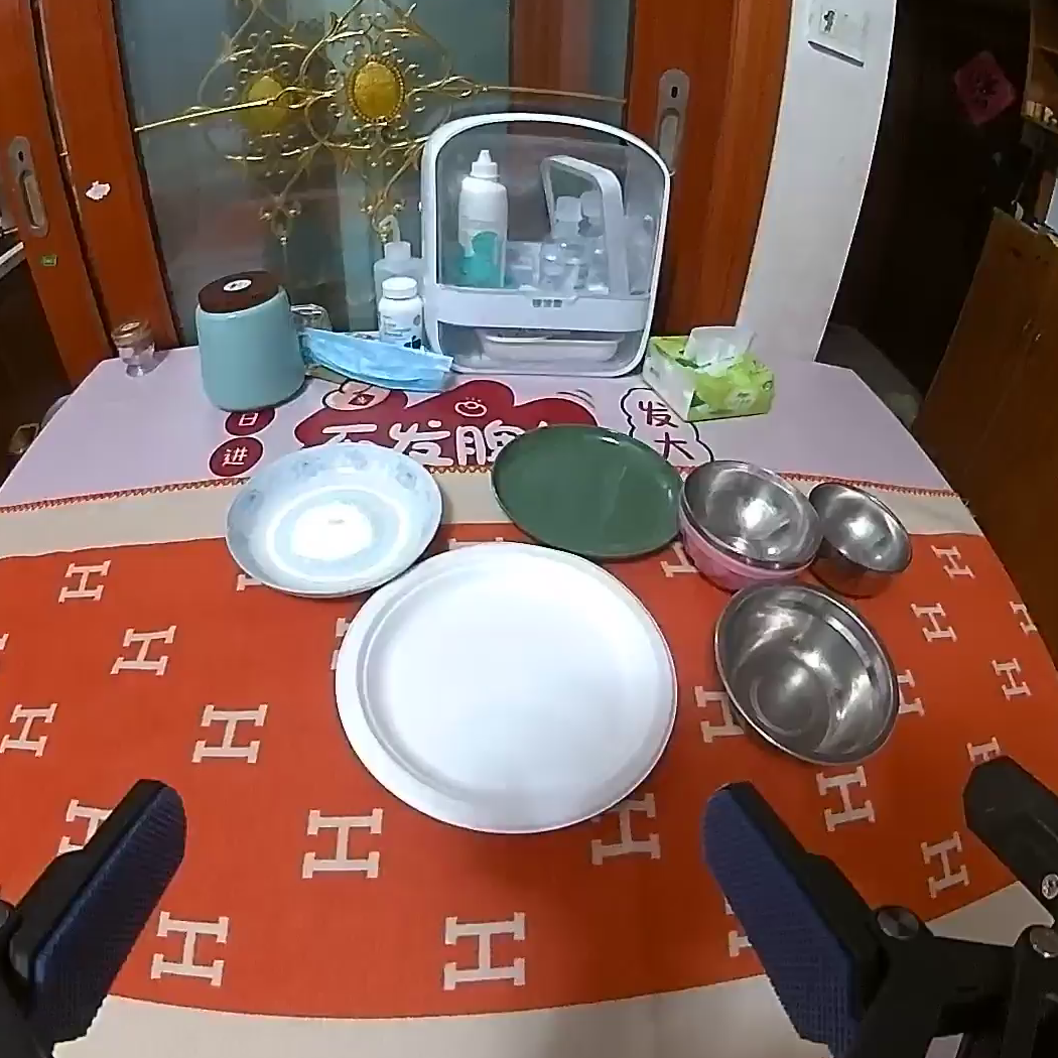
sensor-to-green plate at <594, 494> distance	21.2 inches
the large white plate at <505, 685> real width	9.0 inches
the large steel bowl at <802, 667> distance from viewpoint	16.3 inches
